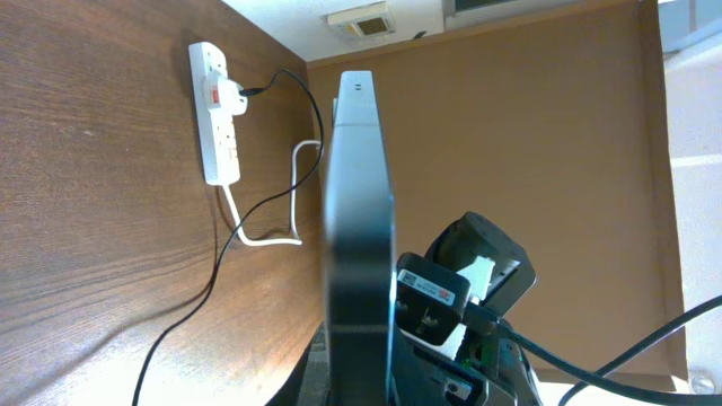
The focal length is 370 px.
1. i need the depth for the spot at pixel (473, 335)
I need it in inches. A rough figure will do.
11
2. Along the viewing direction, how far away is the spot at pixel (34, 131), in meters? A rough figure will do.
0.32
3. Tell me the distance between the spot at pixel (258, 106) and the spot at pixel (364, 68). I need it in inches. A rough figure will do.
14
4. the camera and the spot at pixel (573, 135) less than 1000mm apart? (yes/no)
Yes.
